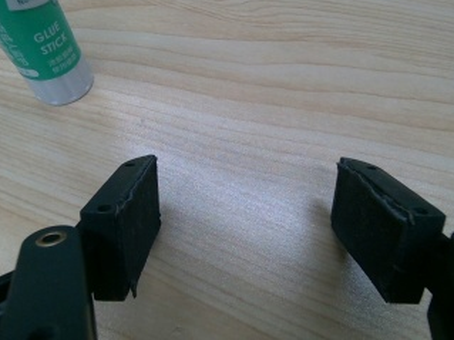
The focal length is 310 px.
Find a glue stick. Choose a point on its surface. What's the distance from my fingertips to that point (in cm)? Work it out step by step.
Where the fingertips would meet: pixel (245, 187), depth ≈ 11.2 cm
Glue stick: pixel (37, 47), depth ≈ 10.8 cm
Forward = object depth - fingertip depth = 10.8 - 11.2 = -0.4 cm
Right of the fingertips ≈ -7.3 cm
Down from the fingertips ≈ -4.9 cm
Total distance = √(forward² + right² + down²) = √((-0.4)² + (-7.3)² + (-4.9)²) = 8.8 cm
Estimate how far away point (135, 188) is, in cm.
7.5
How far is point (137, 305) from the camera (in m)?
0.093
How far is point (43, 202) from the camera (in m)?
0.109
